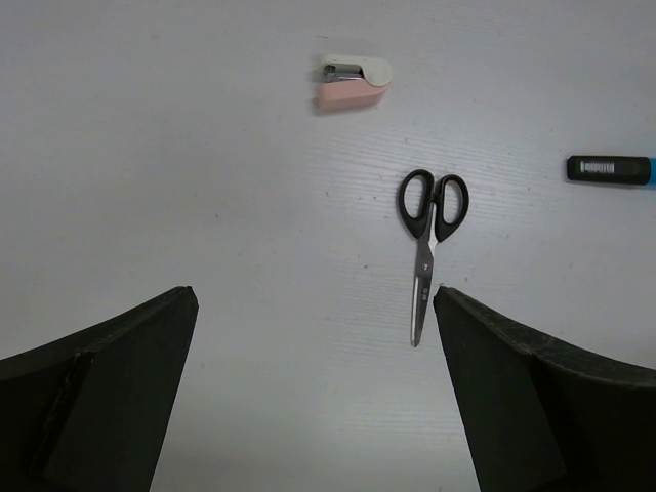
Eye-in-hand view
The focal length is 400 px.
Input: Which side of the scissors @ (428, 231) do I nudge, left or right, so it ends up farther from the middle of the image? Format: JSON
Output: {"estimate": "left"}
Input: If y coordinates were measured upward from the bottom edge of the photo, which of the scissors @ (428, 231) or the pink-white eraser @ (352, 84) would have the smaller y? Format: JSON
Output: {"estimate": "the scissors"}
Input: True or false: from the camera, it is false that the pink-white eraser @ (352, 84) is right of the blue-capped marker @ (611, 168)? Format: JSON
Output: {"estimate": "true"}
Input: Nudging the scissors @ (428, 231) so it sits further from the image's vertical centre line means moving it which way, left or right? Format: JSON
Output: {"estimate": "right"}
Input: Which of the scissors @ (428, 231) or the pink-white eraser @ (352, 84) survives longer if the picture is cropped downward from its top? Format: JSON
Output: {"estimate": "the scissors"}
Input: A crop window is centered on the pink-white eraser @ (352, 84). To re-center it on the blue-capped marker @ (611, 168), which way should it slide, right or left? Format: JSON
Output: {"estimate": "right"}
